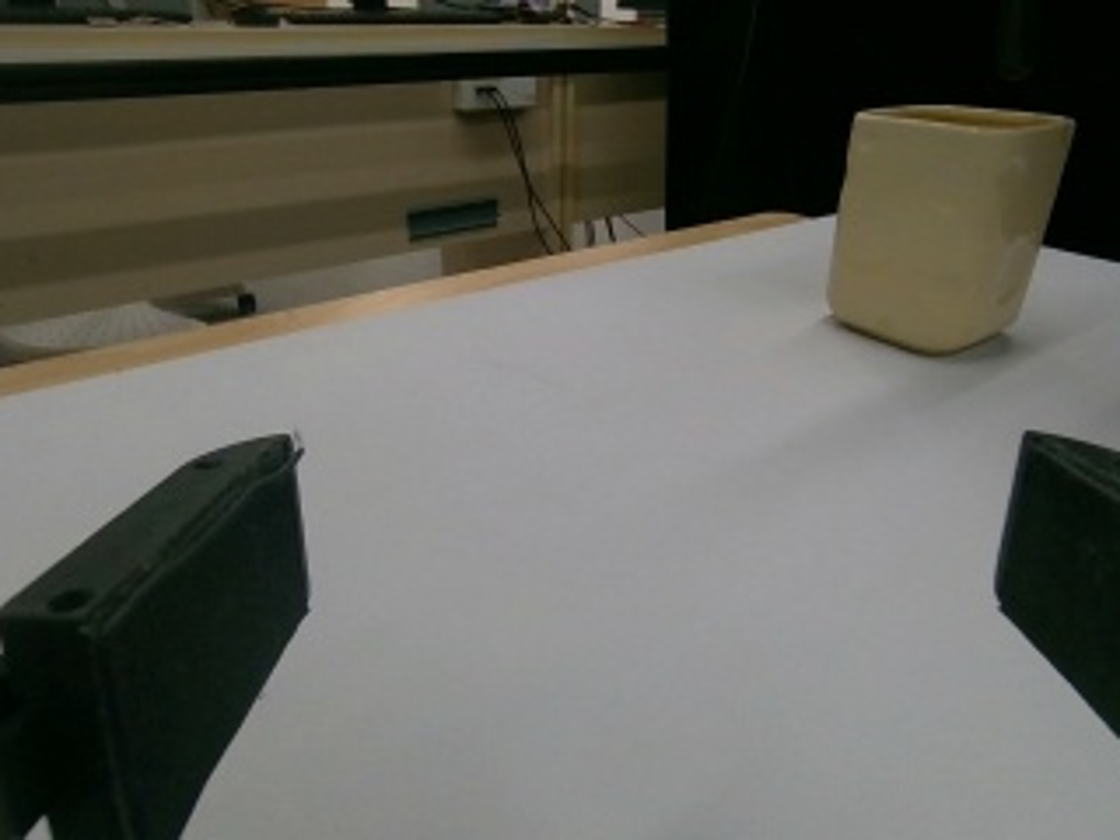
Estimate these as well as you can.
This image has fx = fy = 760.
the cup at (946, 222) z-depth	34.9 centimeters.
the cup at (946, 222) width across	9.9 centimeters.
